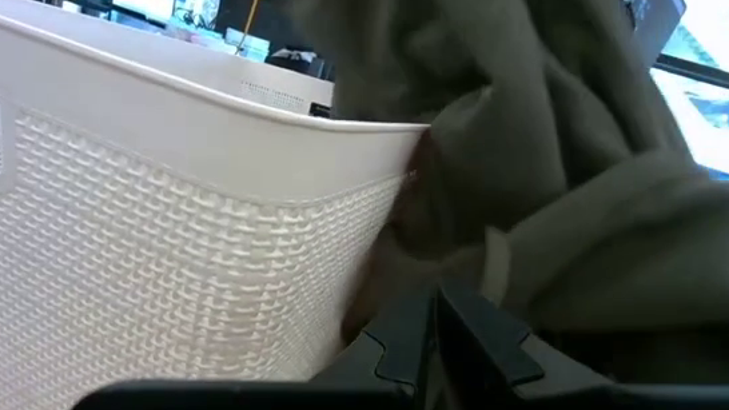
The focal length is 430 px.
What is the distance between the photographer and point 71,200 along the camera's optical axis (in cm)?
13.6

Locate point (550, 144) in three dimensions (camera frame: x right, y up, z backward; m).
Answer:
(0.069, 0.022, -0.157)

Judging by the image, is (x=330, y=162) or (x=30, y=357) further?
(x=30, y=357)

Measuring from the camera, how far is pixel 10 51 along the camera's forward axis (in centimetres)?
12.8

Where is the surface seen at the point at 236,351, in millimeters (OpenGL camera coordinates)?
(-40, -46, -134)

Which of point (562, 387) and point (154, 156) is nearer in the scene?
point (562, 387)

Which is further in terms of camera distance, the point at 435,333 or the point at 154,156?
the point at 154,156

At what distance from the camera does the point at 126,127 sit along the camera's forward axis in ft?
0.392

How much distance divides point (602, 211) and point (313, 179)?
0.315 ft

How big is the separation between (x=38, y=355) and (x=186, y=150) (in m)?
0.113

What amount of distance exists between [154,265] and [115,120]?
0.138 feet

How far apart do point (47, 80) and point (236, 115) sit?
0.062m

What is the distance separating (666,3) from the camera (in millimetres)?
1356

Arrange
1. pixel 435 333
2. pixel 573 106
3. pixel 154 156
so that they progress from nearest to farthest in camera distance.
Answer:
pixel 435 333
pixel 154 156
pixel 573 106

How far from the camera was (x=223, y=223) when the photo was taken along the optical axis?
11.8 centimetres

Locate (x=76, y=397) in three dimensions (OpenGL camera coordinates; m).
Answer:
(-0.105, -0.070, -0.158)

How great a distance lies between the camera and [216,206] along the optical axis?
4.60 inches

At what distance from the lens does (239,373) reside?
13.9cm

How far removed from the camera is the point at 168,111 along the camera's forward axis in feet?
0.371

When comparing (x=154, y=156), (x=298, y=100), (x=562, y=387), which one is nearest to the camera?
(x=562, y=387)

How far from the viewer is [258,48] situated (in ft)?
10.231

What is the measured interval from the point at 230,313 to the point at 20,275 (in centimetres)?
8.5

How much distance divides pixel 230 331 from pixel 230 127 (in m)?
0.062
